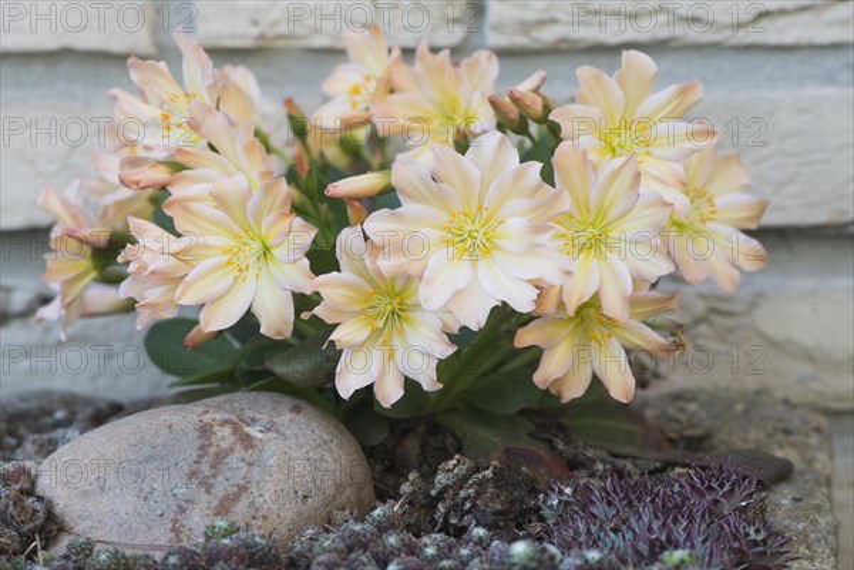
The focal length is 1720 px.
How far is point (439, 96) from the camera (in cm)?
46.8
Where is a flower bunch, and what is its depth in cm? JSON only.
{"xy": [404, 225], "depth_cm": 41.2}
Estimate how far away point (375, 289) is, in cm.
42.8
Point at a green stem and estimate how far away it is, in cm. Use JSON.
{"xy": [474, 361], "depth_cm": 45.9}
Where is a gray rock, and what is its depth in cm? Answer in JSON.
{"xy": [207, 472], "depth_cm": 42.2}
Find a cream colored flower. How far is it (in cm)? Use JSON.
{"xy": [471, 230], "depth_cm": 41.6}
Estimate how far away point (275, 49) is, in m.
0.539
